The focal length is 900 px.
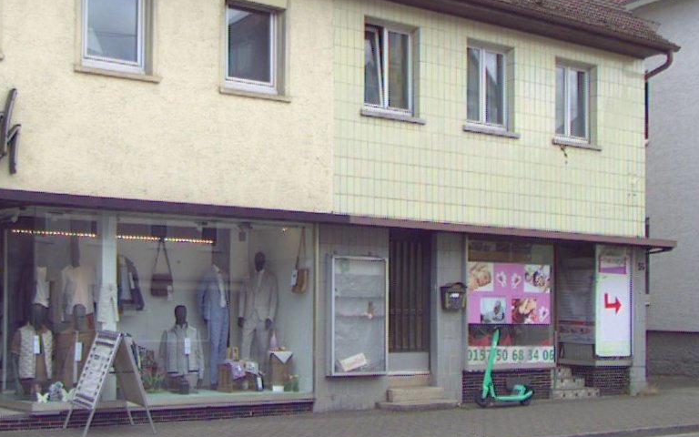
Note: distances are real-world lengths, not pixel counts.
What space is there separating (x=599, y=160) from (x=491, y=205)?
2.74 metres

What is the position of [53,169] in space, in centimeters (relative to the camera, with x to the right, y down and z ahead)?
(-343, -56, 1008)

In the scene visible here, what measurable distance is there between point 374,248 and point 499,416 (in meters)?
2.89

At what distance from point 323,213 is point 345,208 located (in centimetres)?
44

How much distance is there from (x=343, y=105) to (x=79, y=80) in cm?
399

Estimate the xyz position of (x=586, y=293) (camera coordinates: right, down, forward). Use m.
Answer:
(3.90, 1.25, 16.10)

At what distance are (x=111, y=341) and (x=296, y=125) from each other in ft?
13.2

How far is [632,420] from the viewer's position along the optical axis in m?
12.3

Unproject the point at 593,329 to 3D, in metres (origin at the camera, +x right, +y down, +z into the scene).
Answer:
(4.02, 1.83, 16.10)

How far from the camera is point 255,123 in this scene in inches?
470

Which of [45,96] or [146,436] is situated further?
[45,96]

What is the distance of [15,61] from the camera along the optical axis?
9.87 metres

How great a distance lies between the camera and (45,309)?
10.8 m

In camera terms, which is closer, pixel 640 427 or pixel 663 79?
pixel 640 427

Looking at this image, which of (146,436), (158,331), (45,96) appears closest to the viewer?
(146,436)

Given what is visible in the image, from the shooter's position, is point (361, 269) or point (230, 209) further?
point (361, 269)

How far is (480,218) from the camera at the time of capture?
13829mm

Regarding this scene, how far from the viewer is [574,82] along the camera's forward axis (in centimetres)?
1663

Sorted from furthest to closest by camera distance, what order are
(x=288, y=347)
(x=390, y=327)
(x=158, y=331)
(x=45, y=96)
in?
(x=390, y=327)
(x=288, y=347)
(x=158, y=331)
(x=45, y=96)

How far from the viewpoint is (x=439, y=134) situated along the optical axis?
14.1m

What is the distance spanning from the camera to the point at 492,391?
1400 cm

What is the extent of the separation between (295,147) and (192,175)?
1.67m

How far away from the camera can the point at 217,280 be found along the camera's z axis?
1257cm
